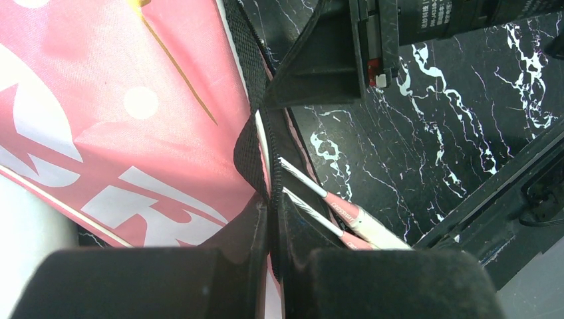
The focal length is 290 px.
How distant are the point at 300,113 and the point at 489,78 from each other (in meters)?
0.271

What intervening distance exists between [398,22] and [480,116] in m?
0.283

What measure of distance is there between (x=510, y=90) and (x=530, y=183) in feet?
0.465

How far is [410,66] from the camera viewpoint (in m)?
0.350

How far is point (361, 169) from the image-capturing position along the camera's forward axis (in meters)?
0.347

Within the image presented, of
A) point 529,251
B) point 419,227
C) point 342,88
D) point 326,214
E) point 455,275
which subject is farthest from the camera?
point 529,251

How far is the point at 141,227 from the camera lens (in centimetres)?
21.0

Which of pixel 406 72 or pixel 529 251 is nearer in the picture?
pixel 406 72

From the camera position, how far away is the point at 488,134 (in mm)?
390

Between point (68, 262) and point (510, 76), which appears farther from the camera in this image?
point (510, 76)

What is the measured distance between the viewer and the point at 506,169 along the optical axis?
1.326ft

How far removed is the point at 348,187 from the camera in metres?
0.345

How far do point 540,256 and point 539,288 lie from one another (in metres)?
0.053

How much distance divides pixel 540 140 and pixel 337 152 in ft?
1.059

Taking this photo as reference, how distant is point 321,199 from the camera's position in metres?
0.305

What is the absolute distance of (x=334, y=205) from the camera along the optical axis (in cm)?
29.5

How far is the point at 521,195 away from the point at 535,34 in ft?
0.738

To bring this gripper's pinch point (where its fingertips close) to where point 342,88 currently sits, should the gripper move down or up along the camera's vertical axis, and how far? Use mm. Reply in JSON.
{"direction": "up", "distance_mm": 72}

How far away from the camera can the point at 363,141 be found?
344 mm

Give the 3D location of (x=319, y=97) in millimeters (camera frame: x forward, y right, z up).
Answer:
(221, 33, 50)

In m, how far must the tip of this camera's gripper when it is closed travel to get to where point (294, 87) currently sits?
0.107

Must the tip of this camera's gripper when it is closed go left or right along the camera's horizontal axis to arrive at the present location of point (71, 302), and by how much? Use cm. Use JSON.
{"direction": "left", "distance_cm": 1.9}

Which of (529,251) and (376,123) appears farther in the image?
(529,251)

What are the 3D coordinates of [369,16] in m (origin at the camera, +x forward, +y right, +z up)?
(0.177, 0.058, 0.091)

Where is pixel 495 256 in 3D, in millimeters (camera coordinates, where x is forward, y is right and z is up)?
(412, 318, -136)

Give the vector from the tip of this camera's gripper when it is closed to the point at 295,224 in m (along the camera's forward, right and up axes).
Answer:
(-0.053, 0.009, -0.003)

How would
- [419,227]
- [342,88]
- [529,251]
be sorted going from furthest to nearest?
[529,251]
[419,227]
[342,88]
